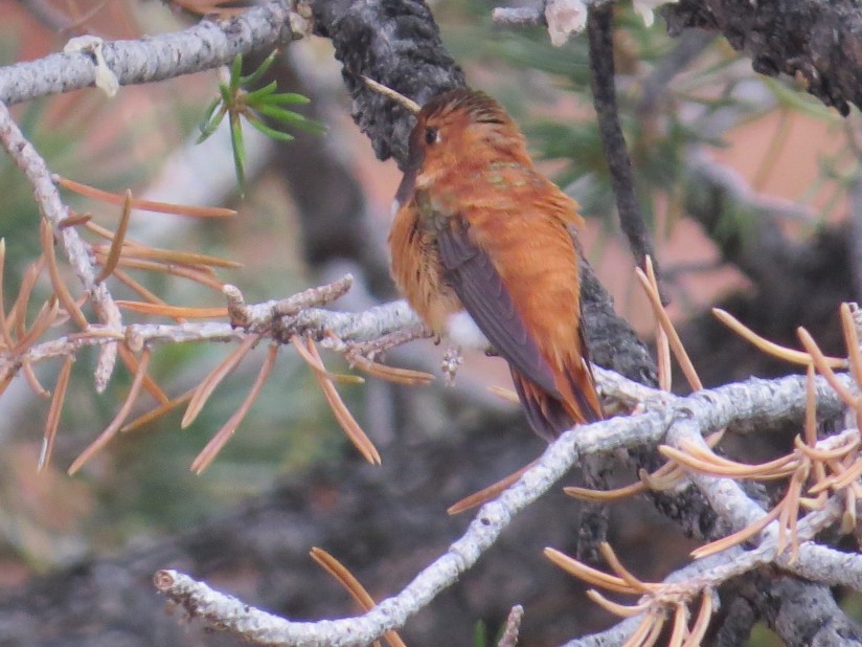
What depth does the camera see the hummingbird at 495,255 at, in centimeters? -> About 37.9 centimeters.
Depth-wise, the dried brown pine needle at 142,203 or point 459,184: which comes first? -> Looks like the dried brown pine needle at 142,203.
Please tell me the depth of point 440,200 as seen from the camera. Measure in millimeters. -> The depth is 394 millimeters.
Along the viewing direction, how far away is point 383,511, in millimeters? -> Estimated at 487 millimeters.
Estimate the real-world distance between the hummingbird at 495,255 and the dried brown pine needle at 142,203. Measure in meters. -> Just about 0.097 meters.
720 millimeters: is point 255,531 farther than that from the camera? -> No.
